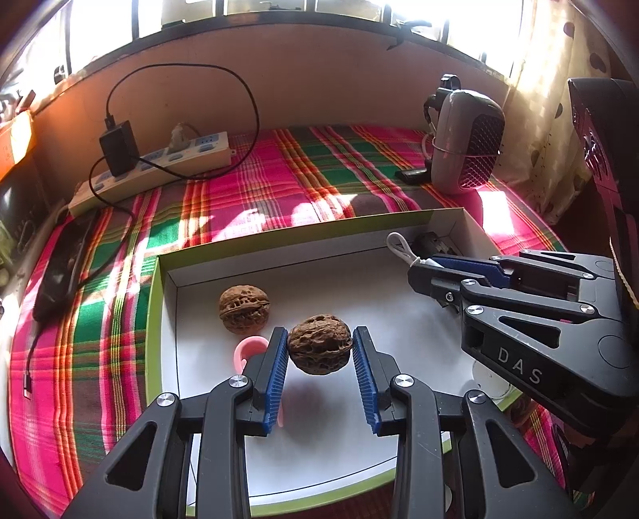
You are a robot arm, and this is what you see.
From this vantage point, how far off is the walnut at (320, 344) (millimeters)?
Estimated at 104 millimeters.
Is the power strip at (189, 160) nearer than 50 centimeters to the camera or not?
yep
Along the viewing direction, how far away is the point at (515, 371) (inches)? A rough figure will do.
Close to 2 inches.
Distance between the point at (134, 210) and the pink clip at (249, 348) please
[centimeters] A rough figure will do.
23 centimeters or so.
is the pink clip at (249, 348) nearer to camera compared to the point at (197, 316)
yep
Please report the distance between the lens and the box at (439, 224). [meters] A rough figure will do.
I'd say 0.19 meters.
